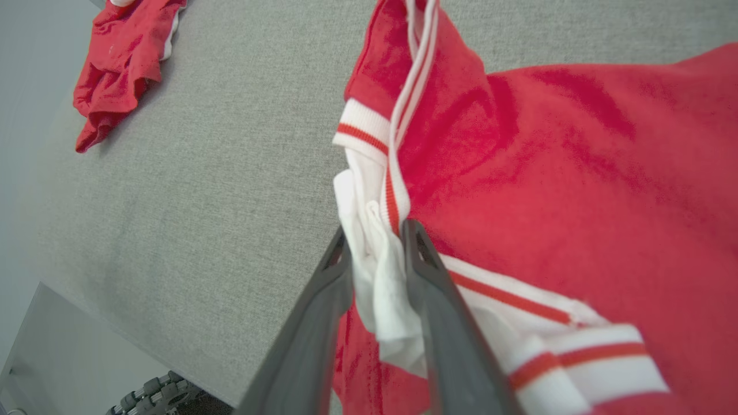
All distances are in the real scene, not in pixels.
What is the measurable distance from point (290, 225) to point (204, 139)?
0.381ft

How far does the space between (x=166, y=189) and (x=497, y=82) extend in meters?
0.25

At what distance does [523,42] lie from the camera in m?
0.15

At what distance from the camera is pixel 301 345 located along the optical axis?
0.06 m

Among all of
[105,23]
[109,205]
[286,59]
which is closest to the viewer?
[286,59]

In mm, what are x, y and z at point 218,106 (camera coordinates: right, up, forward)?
(-121, 81, 228)

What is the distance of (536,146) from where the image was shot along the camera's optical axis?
0.12 meters

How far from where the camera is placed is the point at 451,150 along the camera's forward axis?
132 mm

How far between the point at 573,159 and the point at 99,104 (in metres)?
0.38

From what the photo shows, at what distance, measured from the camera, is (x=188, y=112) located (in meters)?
0.24

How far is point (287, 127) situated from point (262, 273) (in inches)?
3.85

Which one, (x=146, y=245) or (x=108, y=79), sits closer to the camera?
(x=146, y=245)

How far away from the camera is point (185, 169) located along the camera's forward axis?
8.80 inches

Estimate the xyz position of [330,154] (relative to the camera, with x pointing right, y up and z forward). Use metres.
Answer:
(-0.023, 0.032, 0.175)

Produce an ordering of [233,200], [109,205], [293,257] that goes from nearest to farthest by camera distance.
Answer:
[293,257] → [233,200] → [109,205]

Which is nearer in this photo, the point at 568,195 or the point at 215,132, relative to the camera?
the point at 568,195

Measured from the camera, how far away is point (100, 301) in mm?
242

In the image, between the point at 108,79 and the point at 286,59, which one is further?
the point at 108,79

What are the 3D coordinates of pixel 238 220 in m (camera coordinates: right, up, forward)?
(-0.086, -0.009, 0.190)

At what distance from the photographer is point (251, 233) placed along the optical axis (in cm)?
18.4

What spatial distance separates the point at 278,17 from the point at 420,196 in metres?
0.21

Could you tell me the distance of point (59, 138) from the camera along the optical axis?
352 millimetres

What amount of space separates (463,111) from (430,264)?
0.07 m
